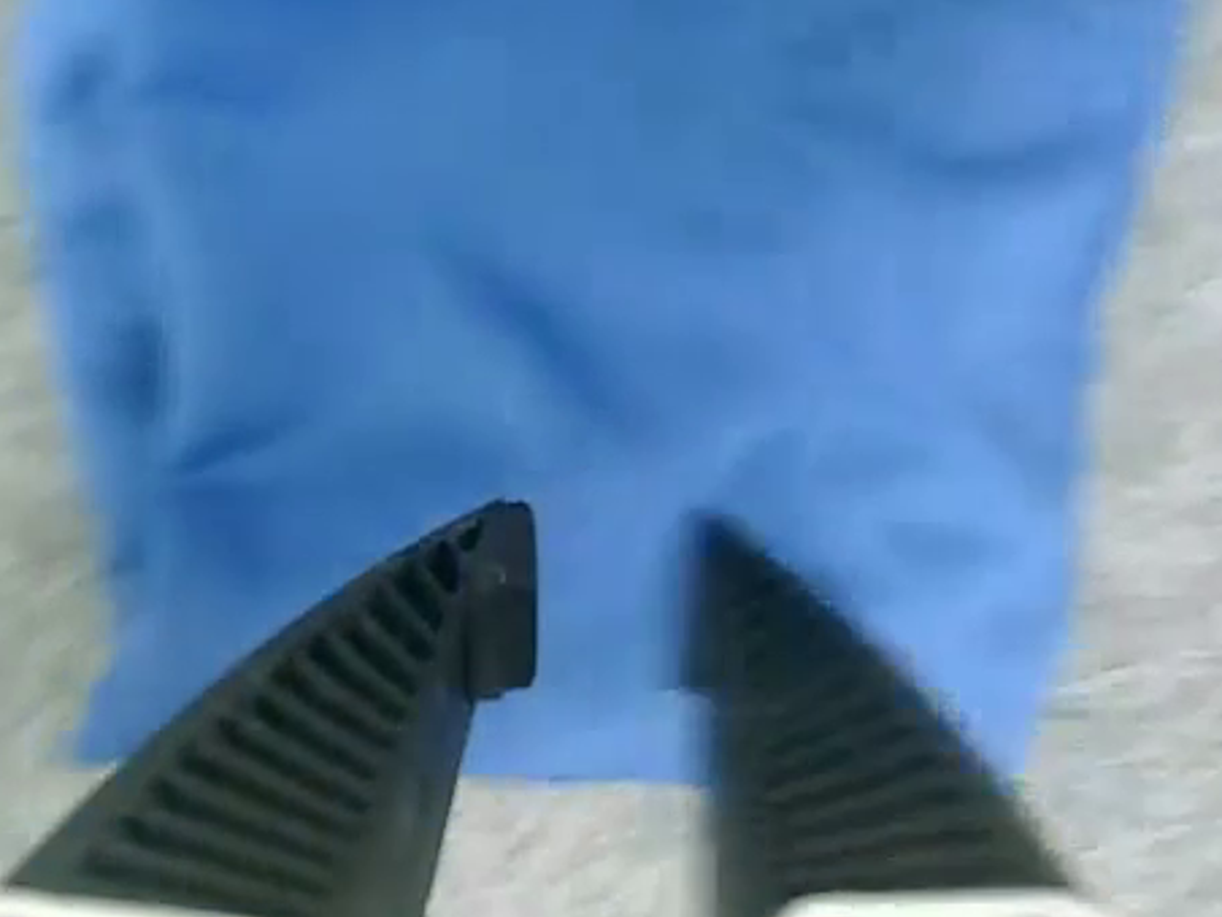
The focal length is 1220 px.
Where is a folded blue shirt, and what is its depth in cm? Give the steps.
Position in the image: (593, 204)
Edge pixels: (39, 236), (1120, 236)
Size in the image = 1120 - 39 = 1081 px
True size ~ 16.7 cm
Distance = focal length * true size / size in the image = 1220 * 16.7 / 1081 = 18.8 cm
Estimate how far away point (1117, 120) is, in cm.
18.8
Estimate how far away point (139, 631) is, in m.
0.199
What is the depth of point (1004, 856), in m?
0.083
